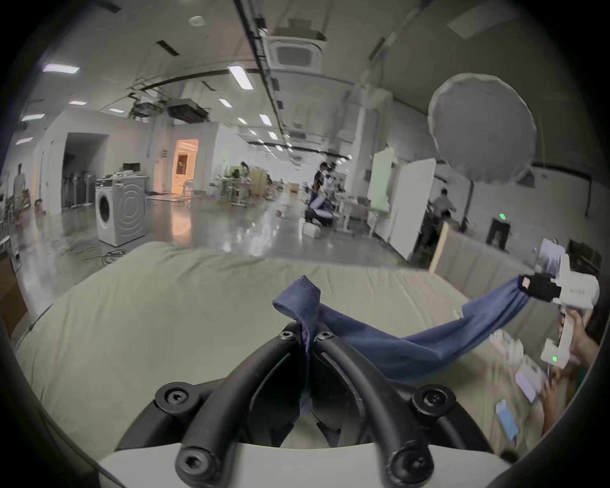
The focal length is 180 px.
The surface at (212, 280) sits 61.4 cm from the camera.
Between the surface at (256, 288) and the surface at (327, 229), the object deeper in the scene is the surface at (327, 229).
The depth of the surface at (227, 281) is 63.0 cm.
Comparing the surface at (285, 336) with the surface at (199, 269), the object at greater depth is the surface at (199, 269).
